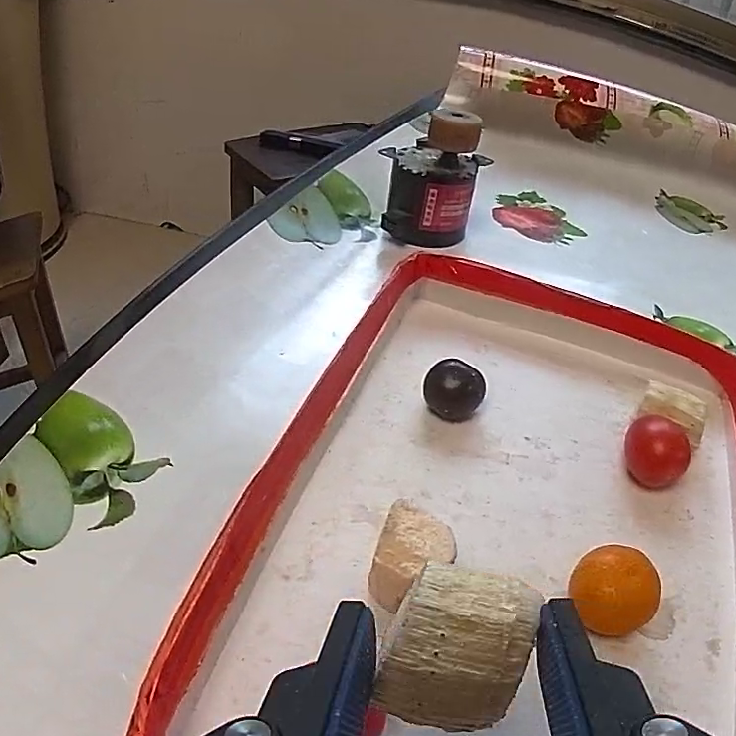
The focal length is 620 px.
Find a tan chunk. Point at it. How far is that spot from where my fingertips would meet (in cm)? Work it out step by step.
Where the fingertips would meet: at (451, 620), depth ≈ 13.1 cm
Tan chunk: at (459, 643), depth ≈ 11.2 cm
Forward = object depth − fingertip depth = 11.2 − 13.1 = -1.9 cm
Right of the fingertips ≈ 0.1 cm
Down from the fingertips ≈ 0.0 cm
Distance = √(forward² + right² + down²) = √((-1.9)² + 0.1² + 0.0²) = 1.9 cm
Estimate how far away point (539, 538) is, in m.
0.250
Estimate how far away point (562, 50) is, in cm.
112.8
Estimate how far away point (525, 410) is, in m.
0.299
